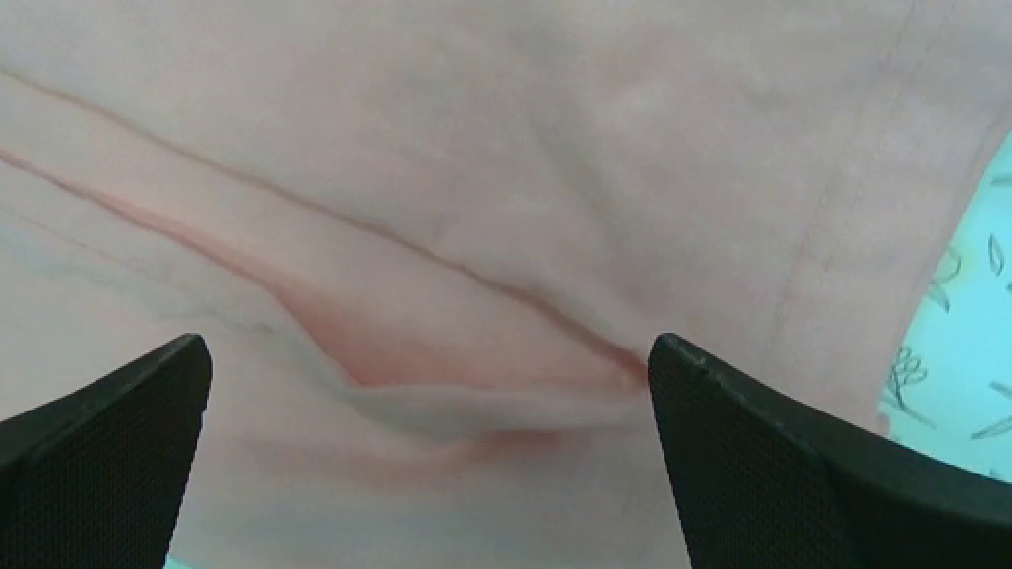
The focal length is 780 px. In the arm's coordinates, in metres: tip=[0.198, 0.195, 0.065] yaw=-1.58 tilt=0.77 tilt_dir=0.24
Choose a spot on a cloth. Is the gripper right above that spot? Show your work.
Cloth: pixel (418, 87)
Spot straight below the gripper: (475, 301)
Offset right in the image ~ -0.014 m
Offset up in the image ~ 0.054 m
Image right, in the arm's axes = (cos(yaw), sin(yaw)) = (cos(-1.58), sin(-1.58)) = (-0.009, -1.000)
Image up, in the arm's axes = (-sin(yaw), cos(yaw)) = (1.000, -0.009)
Move = offset right * image right + offset up * image up = -0.014 * (-0.009, -1.000) + 0.054 * (1.000, -0.009) = (0.054, 0.014) m
Target = tip + move = (0.198, 0.195) + (0.054, 0.014) = (0.252, 0.209) m
Length of the move = sqrt(0.054**2 + 0.014**2) = 0.056 m
Lined up (within 0.02 m)? 0.056 >= 0.02, so no
